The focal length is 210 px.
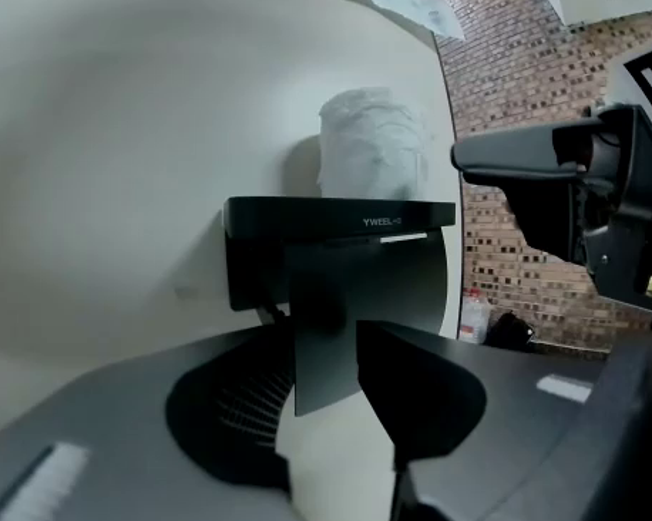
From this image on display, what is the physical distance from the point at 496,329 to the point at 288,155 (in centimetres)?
210.9

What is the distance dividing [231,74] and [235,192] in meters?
0.12

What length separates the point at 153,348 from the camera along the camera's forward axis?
16.2 centimetres

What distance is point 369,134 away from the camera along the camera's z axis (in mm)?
138

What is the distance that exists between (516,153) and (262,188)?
0.644ft

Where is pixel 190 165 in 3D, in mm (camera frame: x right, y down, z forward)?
(-119, -78, 156)

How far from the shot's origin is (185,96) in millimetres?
139

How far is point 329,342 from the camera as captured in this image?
0.12 meters

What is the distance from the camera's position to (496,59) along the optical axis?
1.17m

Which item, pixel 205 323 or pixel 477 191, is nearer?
pixel 205 323

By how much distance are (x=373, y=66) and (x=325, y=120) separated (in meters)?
0.20

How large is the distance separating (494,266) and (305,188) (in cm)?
229.1

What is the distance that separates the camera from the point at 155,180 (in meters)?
0.14

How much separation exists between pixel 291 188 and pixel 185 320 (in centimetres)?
15.9

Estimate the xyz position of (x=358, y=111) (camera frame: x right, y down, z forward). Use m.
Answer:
(0.024, -0.110, 0.135)

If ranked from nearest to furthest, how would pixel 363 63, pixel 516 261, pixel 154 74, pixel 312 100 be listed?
pixel 154 74 < pixel 312 100 < pixel 363 63 < pixel 516 261

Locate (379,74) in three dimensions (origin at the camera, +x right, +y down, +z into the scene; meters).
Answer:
(0.080, -0.268, 0.237)

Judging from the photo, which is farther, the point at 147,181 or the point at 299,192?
the point at 299,192

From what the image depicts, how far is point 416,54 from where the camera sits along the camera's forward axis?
27.3 centimetres

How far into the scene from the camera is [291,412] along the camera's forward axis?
23.7 cm

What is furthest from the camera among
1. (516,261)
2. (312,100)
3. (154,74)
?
(516,261)

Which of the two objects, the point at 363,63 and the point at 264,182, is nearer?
the point at 264,182

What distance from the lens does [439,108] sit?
1.012 ft
